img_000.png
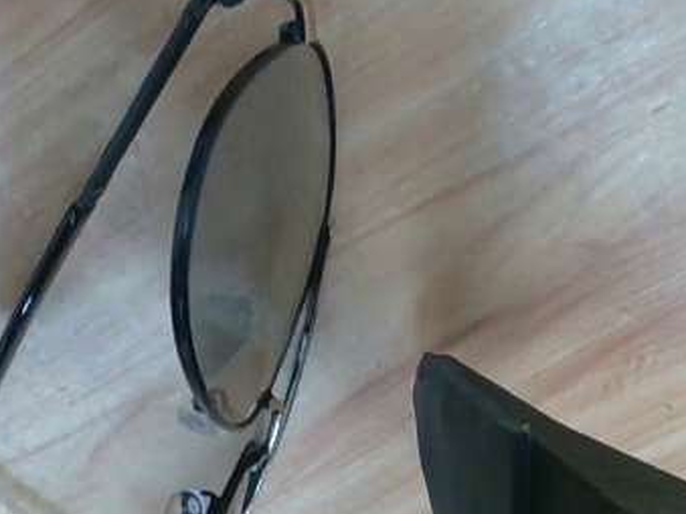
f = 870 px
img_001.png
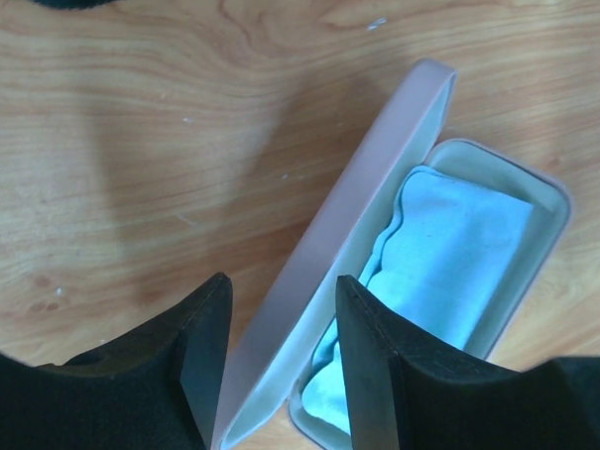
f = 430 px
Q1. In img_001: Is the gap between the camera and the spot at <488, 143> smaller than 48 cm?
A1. Yes.

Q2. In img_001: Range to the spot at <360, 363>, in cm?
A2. 10.0

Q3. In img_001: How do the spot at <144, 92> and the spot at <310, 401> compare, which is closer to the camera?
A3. spot at <144, 92>

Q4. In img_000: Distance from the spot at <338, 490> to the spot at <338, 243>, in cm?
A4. 5.5

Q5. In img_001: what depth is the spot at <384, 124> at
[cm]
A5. 15.1

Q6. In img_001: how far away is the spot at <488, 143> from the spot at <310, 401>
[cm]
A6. 16.4

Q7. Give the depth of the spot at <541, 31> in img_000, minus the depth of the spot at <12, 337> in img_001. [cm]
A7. -2.9

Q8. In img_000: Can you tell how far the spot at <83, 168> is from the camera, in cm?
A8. 14.1

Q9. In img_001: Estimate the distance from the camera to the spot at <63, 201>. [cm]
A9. 16.0

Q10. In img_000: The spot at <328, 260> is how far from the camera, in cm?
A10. 15.1

